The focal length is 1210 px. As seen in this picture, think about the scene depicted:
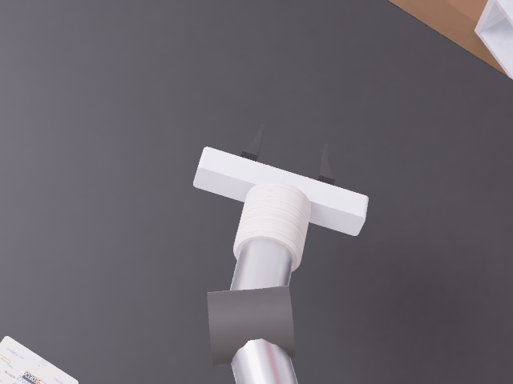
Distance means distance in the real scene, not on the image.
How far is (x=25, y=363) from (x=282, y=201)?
35.0cm

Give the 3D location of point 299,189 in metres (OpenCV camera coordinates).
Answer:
(0.036, -0.002, 1.005)

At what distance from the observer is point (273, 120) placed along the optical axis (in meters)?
1.23

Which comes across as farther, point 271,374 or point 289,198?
point 289,198

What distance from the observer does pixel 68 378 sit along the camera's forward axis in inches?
45.81

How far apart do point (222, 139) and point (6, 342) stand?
293mm

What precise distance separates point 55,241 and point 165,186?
0.12m

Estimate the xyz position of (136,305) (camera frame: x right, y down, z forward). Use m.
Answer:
(-0.117, 0.111, 1.183)

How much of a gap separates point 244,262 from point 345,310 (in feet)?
0.88

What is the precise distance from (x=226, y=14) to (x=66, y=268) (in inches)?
12.29

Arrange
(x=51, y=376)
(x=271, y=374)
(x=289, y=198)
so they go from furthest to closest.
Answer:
1. (x=51, y=376)
2. (x=289, y=198)
3. (x=271, y=374)

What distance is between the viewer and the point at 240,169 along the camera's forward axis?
39.49 inches

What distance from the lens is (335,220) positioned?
101.1 cm

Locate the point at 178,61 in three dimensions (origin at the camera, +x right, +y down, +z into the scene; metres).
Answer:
(-0.081, -0.135, 1.249)

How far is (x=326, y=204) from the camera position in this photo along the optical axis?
3.286ft

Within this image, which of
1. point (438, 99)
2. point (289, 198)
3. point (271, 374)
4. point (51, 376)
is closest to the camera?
point (271, 374)

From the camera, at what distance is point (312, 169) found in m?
1.22

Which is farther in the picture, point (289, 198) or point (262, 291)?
point (289, 198)

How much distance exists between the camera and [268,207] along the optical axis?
38.03 inches

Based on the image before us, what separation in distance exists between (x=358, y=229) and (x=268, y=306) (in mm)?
151

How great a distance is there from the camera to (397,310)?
1.18 meters

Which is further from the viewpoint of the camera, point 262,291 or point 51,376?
point 51,376

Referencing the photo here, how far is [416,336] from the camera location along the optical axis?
1.18 m
